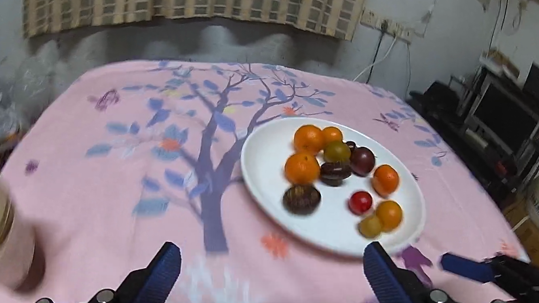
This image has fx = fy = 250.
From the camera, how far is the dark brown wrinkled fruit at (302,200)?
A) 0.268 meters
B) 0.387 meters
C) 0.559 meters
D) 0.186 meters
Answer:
A
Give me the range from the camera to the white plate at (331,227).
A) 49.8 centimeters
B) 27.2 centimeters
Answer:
B
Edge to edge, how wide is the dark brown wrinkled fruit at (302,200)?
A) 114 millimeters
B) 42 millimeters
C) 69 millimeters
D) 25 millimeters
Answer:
B
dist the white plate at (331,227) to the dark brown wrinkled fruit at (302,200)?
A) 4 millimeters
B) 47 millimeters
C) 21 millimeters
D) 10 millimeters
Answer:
B
